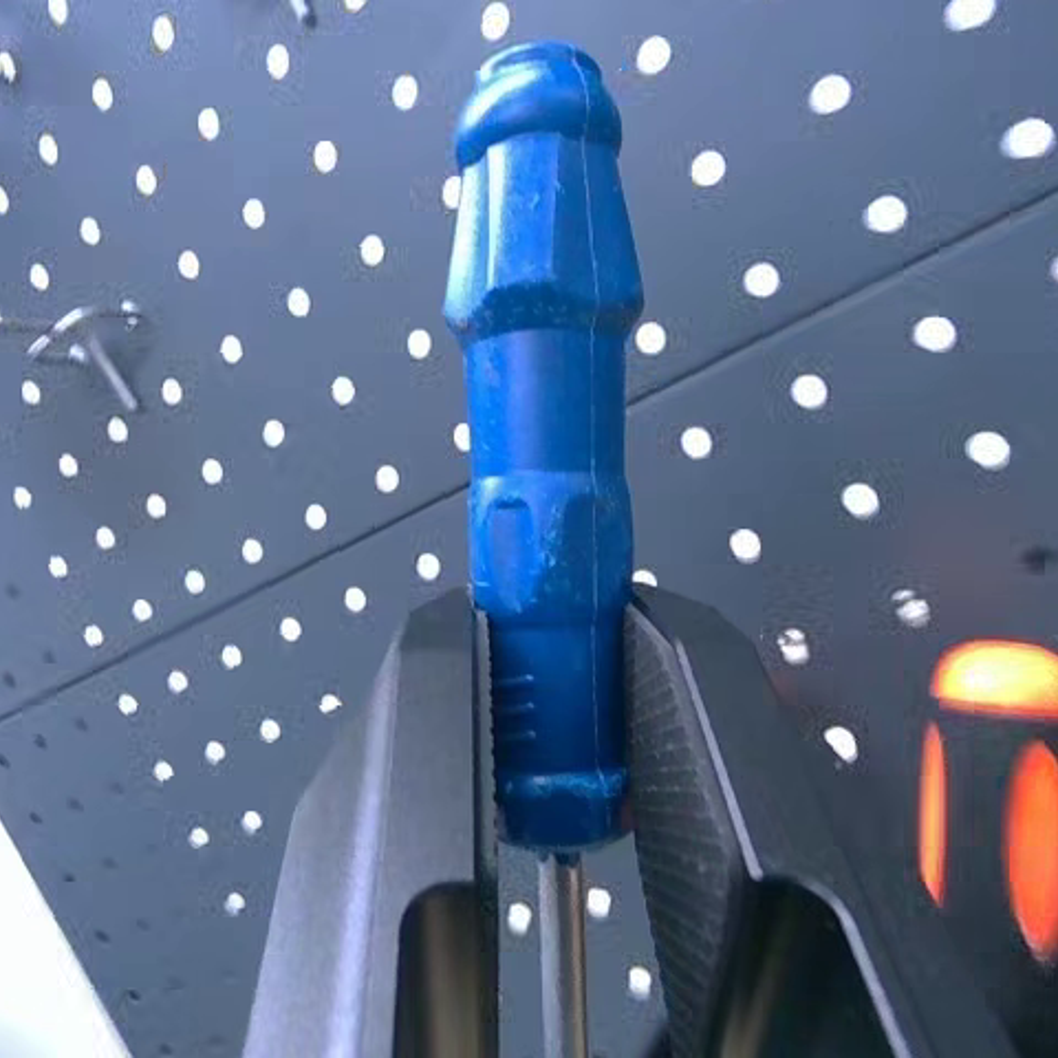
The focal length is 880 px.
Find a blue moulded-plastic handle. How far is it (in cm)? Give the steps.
Position in the image: (541, 285)
Endpoints: (543, 45), (543, 849)
Size in pixels = 849 - 45 = 804 px
Actual size ≈ 8.5 cm
Depth = focal length × actual size / size in pixels = 880 × 8.5 / 804 = 9.3 cm
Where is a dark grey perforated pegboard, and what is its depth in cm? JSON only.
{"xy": [1056, 549], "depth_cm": 17.4}
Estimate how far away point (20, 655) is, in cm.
29.0
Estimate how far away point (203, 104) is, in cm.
21.1
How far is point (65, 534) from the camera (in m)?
0.27
